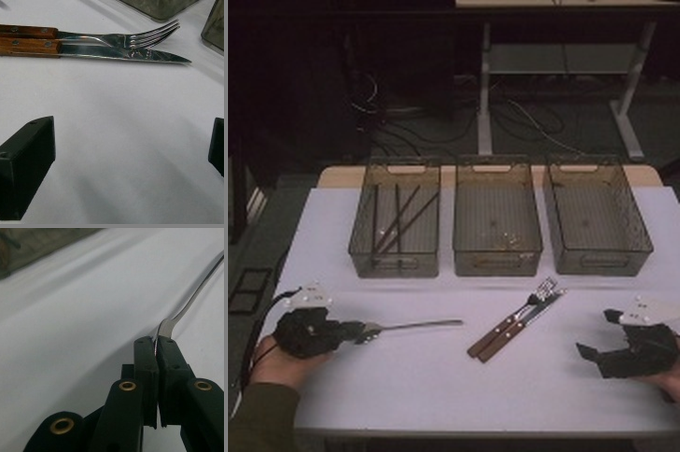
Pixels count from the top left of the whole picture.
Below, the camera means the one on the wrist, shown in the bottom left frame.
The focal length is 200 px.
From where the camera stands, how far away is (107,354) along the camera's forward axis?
0.424 ft

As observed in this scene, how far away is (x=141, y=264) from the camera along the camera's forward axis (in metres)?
0.171

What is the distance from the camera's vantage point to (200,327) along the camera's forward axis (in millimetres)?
143

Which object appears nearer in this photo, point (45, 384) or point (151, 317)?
point (45, 384)

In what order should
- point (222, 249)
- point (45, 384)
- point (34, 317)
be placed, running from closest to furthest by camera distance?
point (45, 384) < point (34, 317) < point (222, 249)

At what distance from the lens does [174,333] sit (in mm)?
140

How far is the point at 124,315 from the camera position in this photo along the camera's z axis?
0.473 feet

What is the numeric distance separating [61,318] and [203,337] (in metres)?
0.101

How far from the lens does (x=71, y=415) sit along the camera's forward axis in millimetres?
61

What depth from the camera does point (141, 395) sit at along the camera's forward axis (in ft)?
0.216

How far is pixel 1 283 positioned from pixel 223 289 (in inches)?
6.83

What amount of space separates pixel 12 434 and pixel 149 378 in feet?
0.254

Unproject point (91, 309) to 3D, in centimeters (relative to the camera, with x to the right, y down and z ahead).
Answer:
(-1.4, -2.1, 14.5)

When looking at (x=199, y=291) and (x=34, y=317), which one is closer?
(x=34, y=317)

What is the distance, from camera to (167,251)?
0.181 meters

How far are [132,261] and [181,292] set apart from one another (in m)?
0.050

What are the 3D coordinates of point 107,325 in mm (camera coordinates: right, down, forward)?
(-2, -10, 140)
